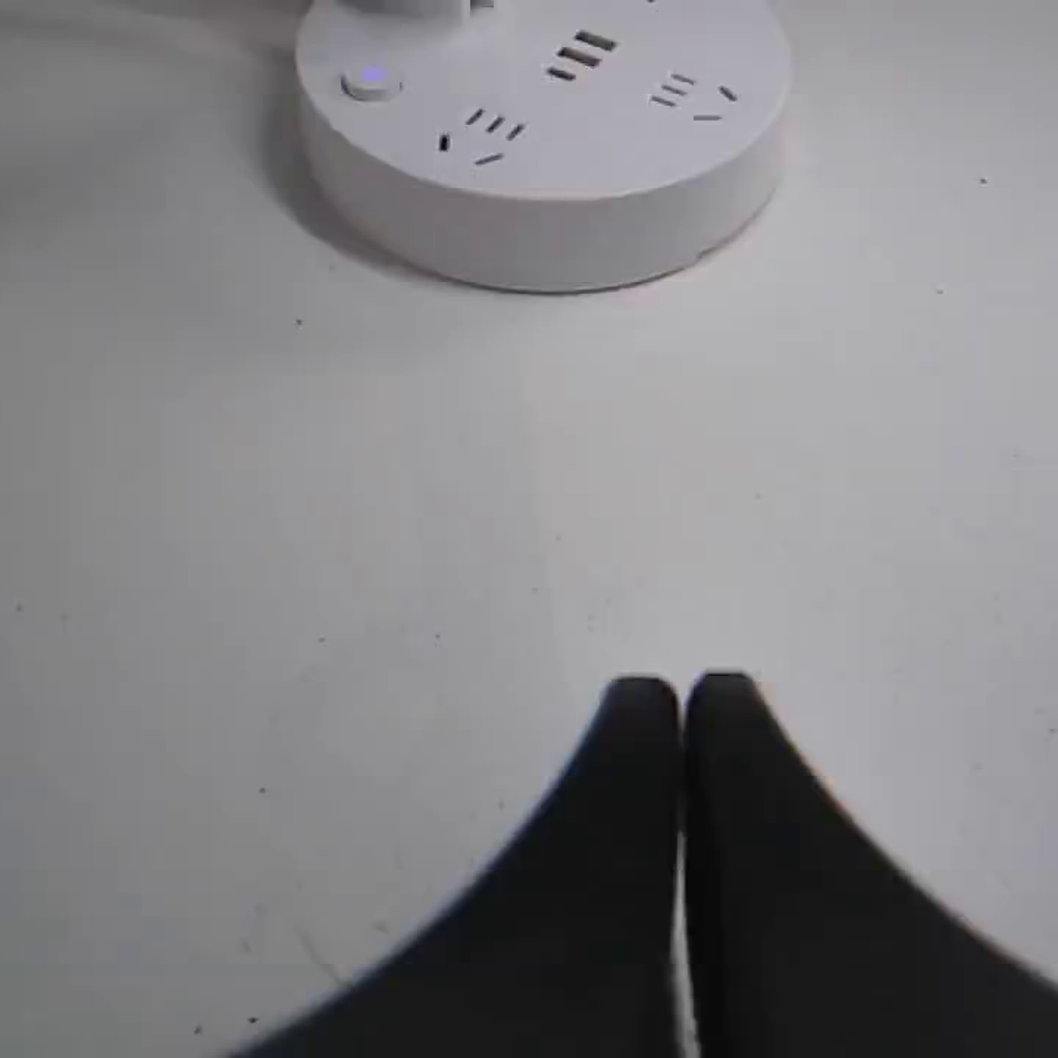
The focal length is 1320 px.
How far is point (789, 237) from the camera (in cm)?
39.3
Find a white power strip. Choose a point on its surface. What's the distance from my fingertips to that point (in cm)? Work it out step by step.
Where the fingertips would meet: at (686, 772), depth ≈ 12.2 cm
White power strip: at (541, 134), depth ≈ 36.5 cm
Forward = object depth - fingertip depth = 36.5 - 12.2 = 24.3 cm
Right of the fingertips ≈ -3.6 cm
Down from the fingertips ≈ -11.7 cm
Straight-line distance = √(forward² + right² + down²) = √(24.3² + (-3.6)² + (-11.7)²) = 27.2 cm
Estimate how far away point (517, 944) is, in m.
0.073
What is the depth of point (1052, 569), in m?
0.318
